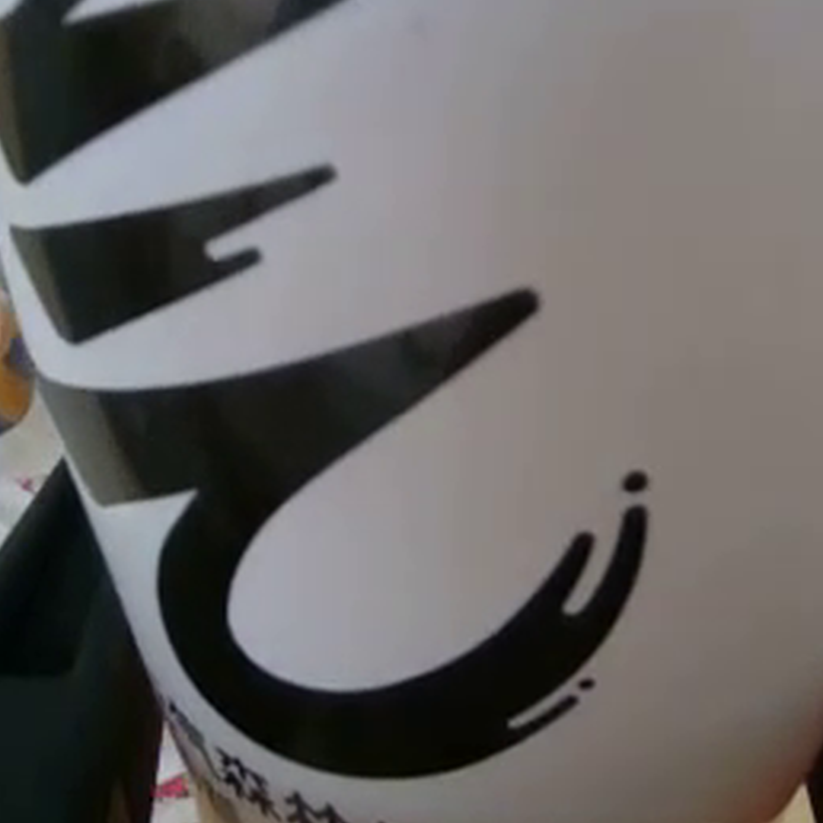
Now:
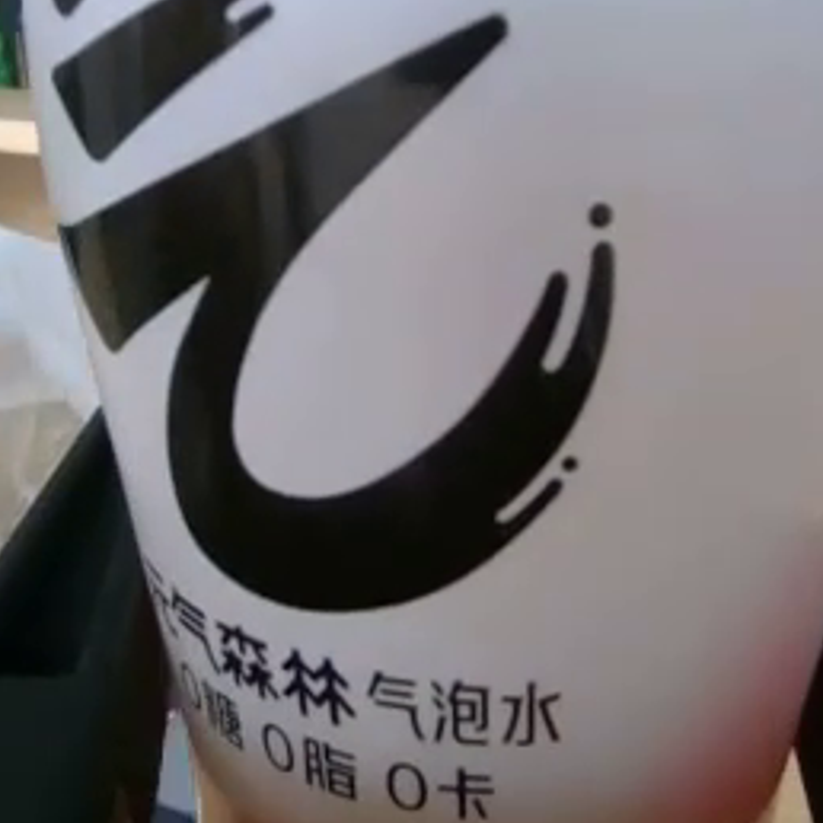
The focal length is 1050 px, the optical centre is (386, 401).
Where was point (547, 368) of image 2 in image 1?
moved
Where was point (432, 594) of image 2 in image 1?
moved
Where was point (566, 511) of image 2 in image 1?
moved
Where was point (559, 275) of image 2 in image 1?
moved
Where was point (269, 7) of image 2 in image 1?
moved
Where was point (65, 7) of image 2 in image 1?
on the gripper
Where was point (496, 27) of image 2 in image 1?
moved
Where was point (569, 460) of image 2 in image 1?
moved
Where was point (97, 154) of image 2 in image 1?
on the gripper
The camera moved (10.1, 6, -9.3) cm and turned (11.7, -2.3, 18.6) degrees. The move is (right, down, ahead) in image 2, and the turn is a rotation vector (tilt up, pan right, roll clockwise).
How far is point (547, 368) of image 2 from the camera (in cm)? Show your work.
In image 1: it moved, so can't triangulate
Depth ~ 6.1 cm
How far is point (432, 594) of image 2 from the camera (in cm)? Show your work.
In image 1: it moved, so can't triangulate
Depth ~ 6.8 cm
